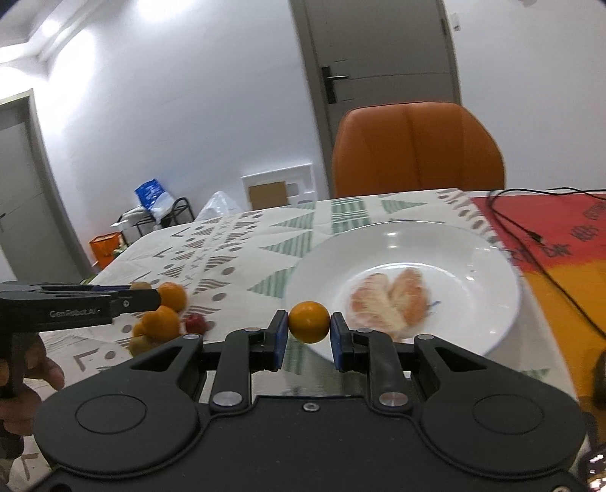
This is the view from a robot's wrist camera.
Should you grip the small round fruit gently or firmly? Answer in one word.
Gently
I need the actual distance from point (x=148, y=125) to the oranges near (x=163, y=322), not the on-screen one. I need it in cm. Digits only.
197.1
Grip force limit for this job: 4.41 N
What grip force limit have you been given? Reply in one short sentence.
My grip force limit is 4.41 N.
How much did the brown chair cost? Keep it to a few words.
I can't tell from a photo.
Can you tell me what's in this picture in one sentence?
My black gripper holds a small orange fruit near a white plate with peeled citrus pieces, on a table with a patterned cloth, with more fruit to the left and a brown chair behind.
